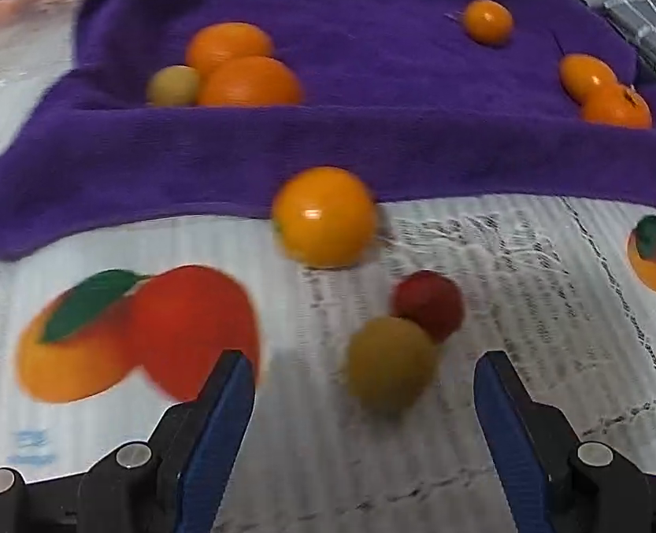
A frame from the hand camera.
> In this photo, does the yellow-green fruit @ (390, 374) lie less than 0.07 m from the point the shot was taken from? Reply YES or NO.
NO
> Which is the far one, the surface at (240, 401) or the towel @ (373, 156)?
the towel @ (373, 156)
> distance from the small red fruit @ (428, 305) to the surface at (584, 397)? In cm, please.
6.8 cm
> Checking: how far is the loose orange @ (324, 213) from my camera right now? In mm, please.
151 mm
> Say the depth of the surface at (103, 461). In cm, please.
7.4 cm
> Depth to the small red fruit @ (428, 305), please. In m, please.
0.143 m
